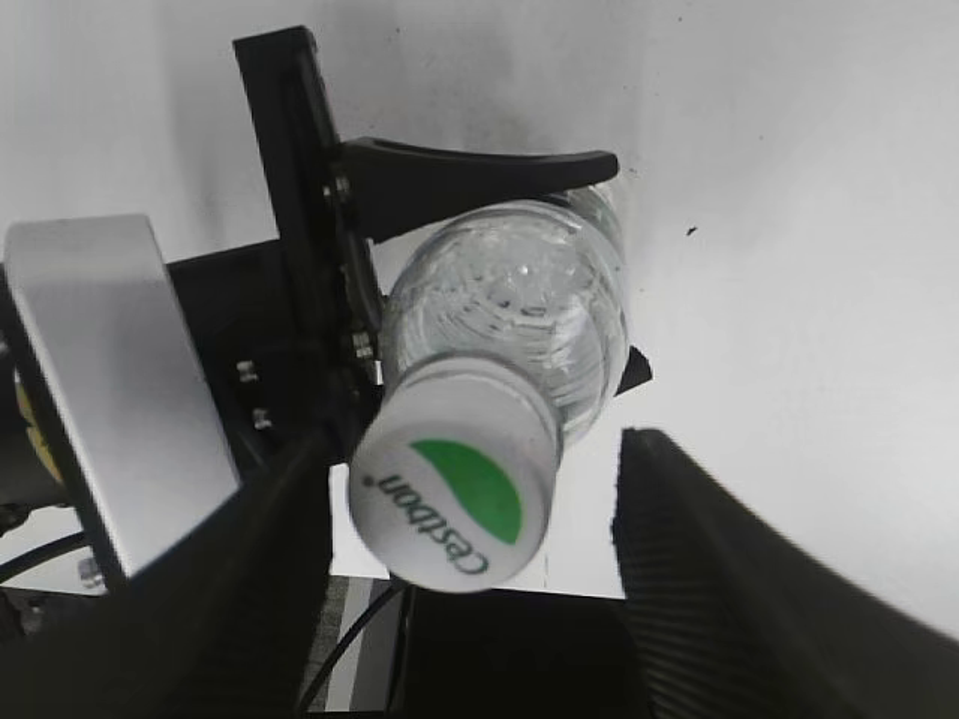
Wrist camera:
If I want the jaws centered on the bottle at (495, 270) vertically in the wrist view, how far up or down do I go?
up by 17mm
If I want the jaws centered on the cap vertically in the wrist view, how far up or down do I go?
up by 10mm
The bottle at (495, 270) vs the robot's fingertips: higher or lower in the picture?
higher
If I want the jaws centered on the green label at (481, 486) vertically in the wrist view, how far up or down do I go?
up by 7mm
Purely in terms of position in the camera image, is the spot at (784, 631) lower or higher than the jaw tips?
lower
